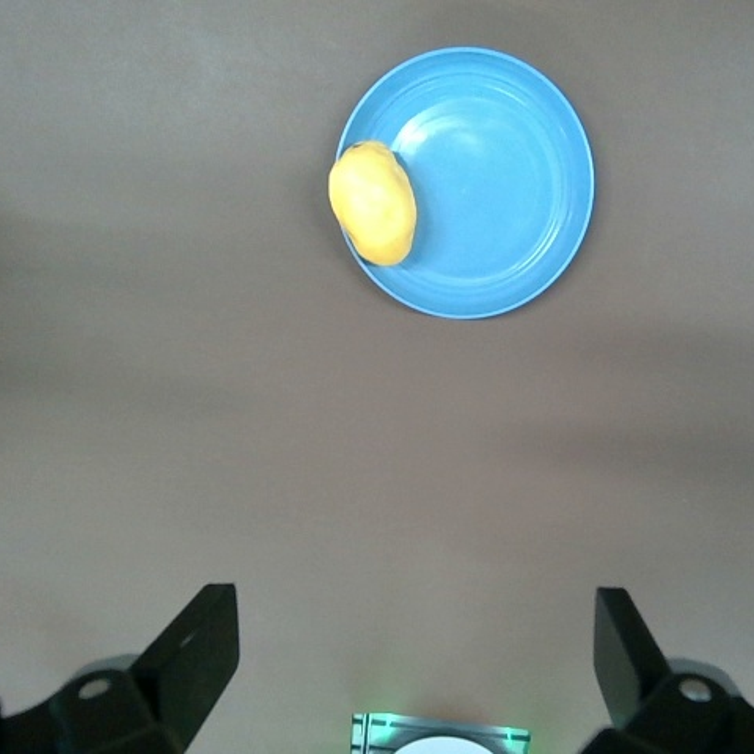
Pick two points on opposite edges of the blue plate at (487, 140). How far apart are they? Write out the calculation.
Actual size ≈ 20.3 cm
Opposite edges: (453, 49), (482, 316)
Size in the image = √((482 − 453)² + (316 − 49)²) = 269 px
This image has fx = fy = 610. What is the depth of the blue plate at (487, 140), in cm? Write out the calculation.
Distance = focal length × actual size ÷ size in the image = 610 × 20.3 ÷ 269 = 46.0 cm
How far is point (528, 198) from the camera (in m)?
0.486
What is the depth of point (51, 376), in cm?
54.6
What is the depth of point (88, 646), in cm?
64.3
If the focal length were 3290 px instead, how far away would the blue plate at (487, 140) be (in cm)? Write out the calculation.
Distance = focal length × actual size ÷ size in the image = 3290 × 20.3 ÷ 269 = 248.3 cm
